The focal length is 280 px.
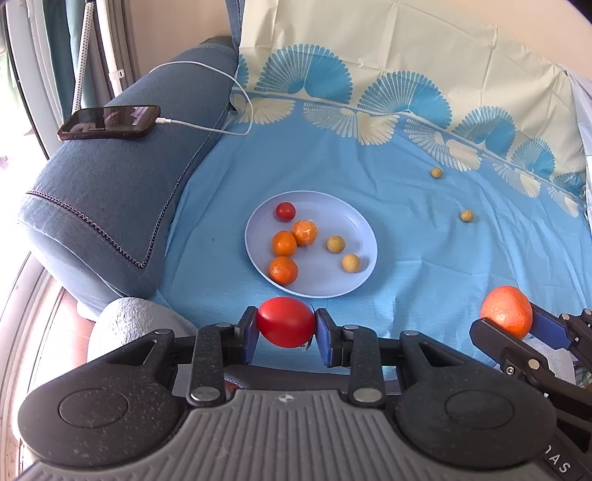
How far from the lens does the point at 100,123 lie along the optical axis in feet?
0.98

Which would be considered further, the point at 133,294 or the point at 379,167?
the point at 379,167

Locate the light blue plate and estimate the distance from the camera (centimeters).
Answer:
(355,221), 44.1 centimeters

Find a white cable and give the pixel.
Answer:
(208,129)

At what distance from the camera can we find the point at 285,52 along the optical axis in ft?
1.93

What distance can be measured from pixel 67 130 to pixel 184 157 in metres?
0.21

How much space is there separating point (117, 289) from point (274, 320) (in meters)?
0.26

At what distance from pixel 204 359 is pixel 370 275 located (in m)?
0.35

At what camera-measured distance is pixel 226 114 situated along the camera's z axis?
620 millimetres

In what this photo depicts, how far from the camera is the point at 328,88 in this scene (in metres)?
0.65

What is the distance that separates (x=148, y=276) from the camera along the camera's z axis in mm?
325

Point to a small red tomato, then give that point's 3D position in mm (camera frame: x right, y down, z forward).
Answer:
(285, 211), at (-6, -56, 429)

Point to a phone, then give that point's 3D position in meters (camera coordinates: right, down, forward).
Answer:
(109, 122), at (-0.256, -0.179, 0.303)

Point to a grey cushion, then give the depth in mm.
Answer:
(136, 322), 257 mm

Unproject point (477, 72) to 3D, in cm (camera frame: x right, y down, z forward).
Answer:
(55.0, -51.1, 53.6)

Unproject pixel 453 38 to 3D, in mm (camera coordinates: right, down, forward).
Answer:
(457, -579, 489)

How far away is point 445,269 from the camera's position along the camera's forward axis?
1.361 ft

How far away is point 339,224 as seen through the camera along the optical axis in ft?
1.46

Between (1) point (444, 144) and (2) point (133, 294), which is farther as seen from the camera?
(1) point (444, 144)

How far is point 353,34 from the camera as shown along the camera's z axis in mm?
543

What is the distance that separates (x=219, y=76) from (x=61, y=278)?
0.52 meters

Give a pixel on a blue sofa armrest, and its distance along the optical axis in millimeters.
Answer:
(110, 192), 272 millimeters

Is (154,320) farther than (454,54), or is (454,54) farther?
(454,54)
